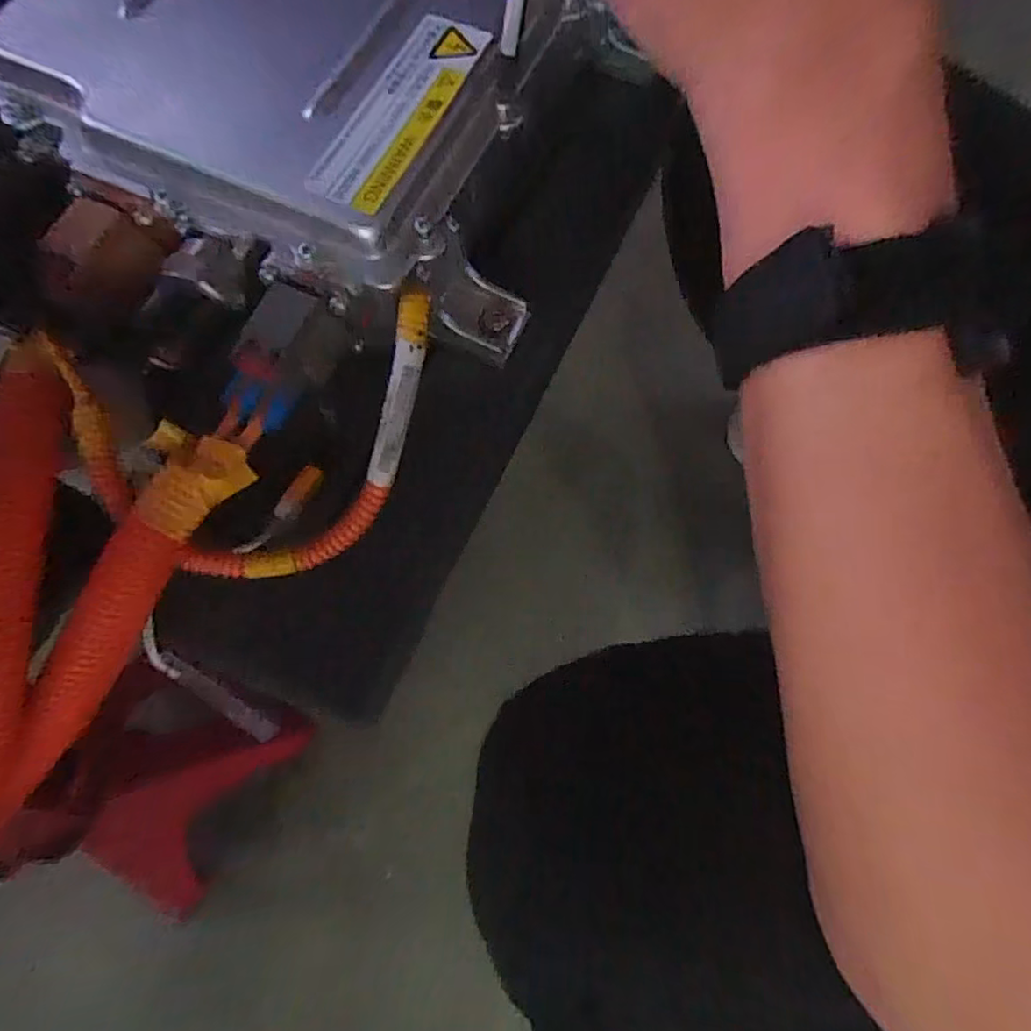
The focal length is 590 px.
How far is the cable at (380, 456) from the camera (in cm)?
22.7
